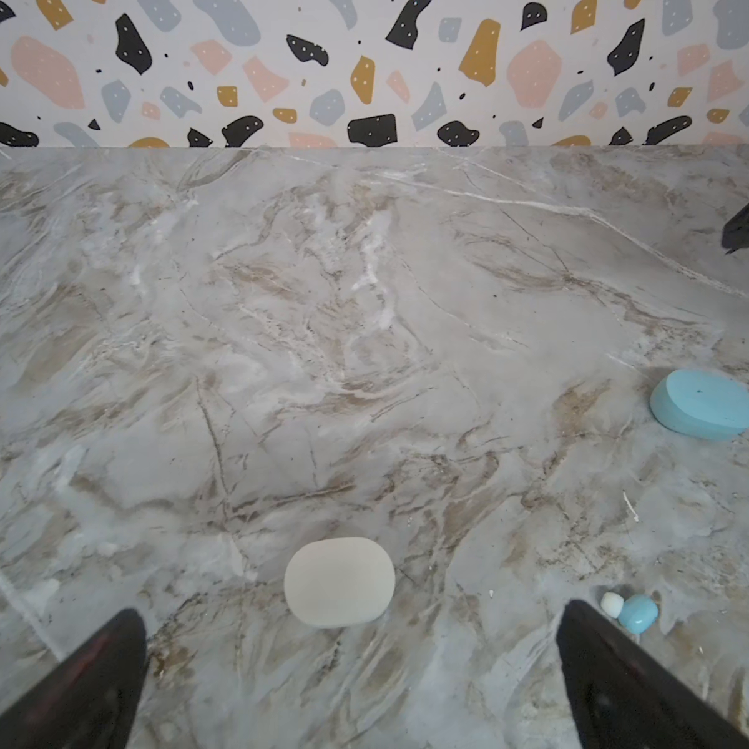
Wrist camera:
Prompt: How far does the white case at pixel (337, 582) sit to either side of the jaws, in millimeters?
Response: 7 to the left

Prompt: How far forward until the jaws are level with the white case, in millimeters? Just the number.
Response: 91

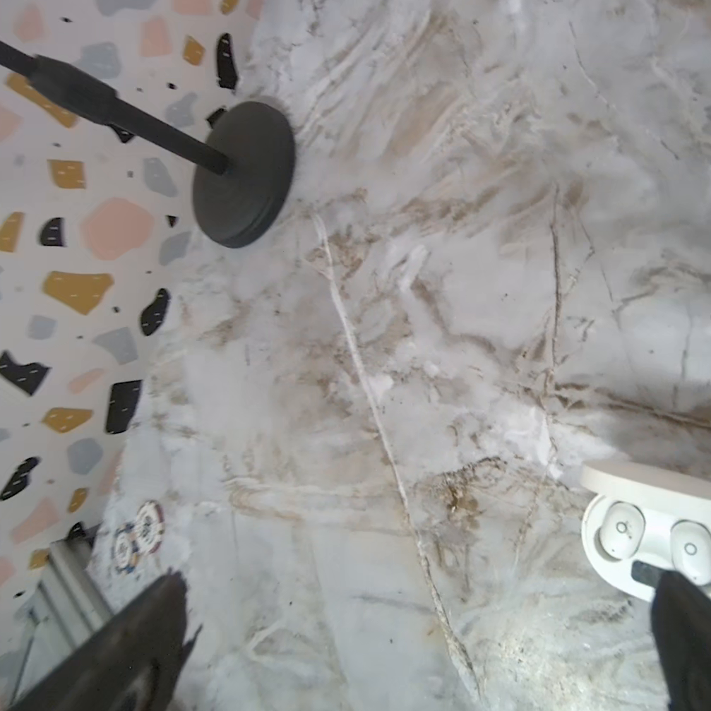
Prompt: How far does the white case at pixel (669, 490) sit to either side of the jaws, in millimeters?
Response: 87 to the right

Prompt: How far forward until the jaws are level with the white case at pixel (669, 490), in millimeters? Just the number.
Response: 64

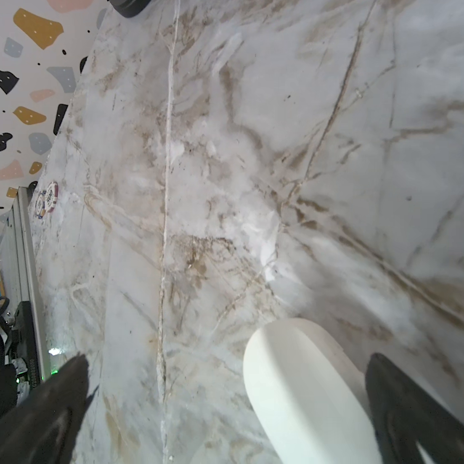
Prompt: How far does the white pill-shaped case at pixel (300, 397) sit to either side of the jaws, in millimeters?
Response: 26 to the right

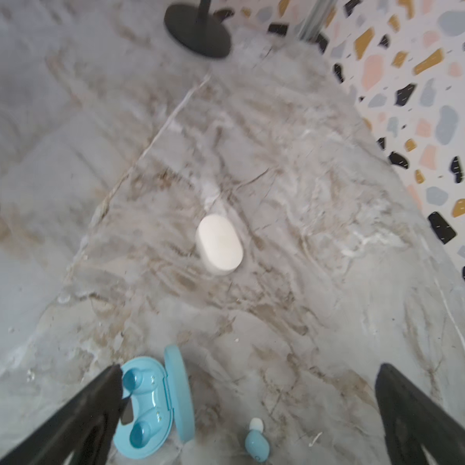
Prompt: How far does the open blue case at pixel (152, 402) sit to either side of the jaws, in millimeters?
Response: 73 to the left

